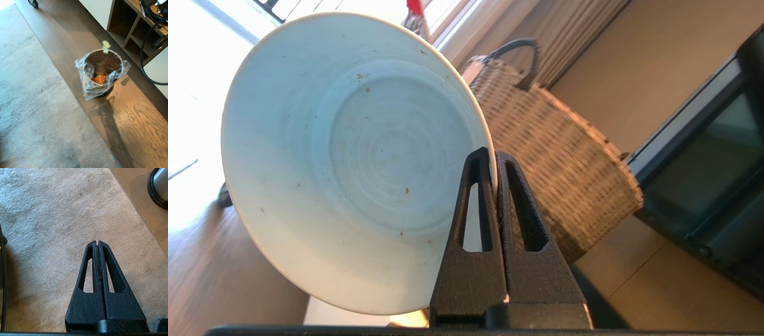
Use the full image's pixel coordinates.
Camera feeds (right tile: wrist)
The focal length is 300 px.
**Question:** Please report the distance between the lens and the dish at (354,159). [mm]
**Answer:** 182

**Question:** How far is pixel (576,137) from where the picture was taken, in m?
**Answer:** 0.460

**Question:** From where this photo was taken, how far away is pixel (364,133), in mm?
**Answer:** 177

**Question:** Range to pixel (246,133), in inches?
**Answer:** 5.7

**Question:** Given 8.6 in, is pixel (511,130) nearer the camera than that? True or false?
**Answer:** false

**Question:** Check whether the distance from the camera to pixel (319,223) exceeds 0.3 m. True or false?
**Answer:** false

